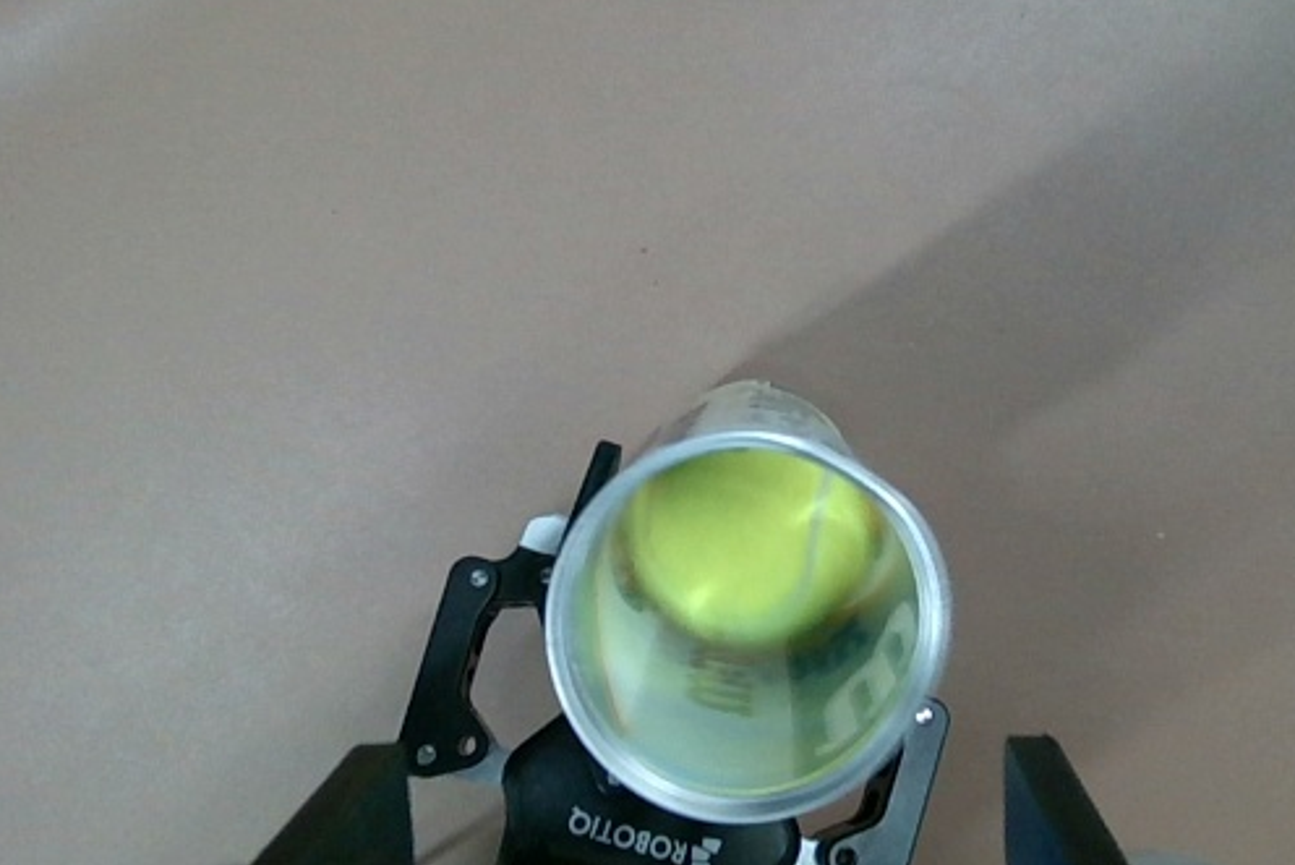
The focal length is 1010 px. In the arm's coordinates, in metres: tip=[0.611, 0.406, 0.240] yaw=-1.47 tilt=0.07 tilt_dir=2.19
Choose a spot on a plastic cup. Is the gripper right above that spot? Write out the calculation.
Plastic cup: pixel (750, 607)
Going straight down, the gripper lands at: (739, 624)
Error right in the picture ≈ 0.002 m
Error up in the picture ≈ 0.004 m
Picture right, in the arm's axes = (cos(yaw), sin(yaw)) = (cos(-1.47), sin(-1.47)) = (0.101, -0.995)
Picture up, in the arm's axes = (-sin(yaw), cos(yaw)) = (0.995, 0.101)
Move = error right × picture right + error up × picture up = 0.002 × (0.101, -0.995) + 0.004 × (0.995, 0.101) = (0.004, -0.002) m
Goal = tip + move = (0.611, 0.406) + (0.004, -0.002) = (0.615, 0.404) m
Distance to move = √(0.004² + (-0.002)²) = 0.004 m
Lined up (within 0.02 m)? 0.004 < 0.02, so yes
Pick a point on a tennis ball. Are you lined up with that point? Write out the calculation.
Tennis ball: pixel (750, 542)
Going straight down, the gripper lands at: (739, 624)
Error right in the picture ≈ 0.003 m
Error up in the picture ≈ 0.018 m
Picture right, in the arm's axes = (cos(yaw), sin(yaw)) = (cos(-1.47), sin(-1.47)) = (0.101, -0.995)
Picture up, in the arm's axes = (-sin(yaw), cos(yaw)) = (0.995, 0.101)
Move = error right × picture right + error up × picture up = 0.003 × (0.101, -0.995) + 0.018 × (0.995, 0.101) = (0.018, -0.001) m
Goal = tip + move = (0.611, 0.406) + (0.018, -0.001) = (0.629, 0.405) m
Distance to move = √(0.018² + (-0.001)²) = 0.018 m
Lined up (within 0.02 m)? 0.018 < 0.02, so yes
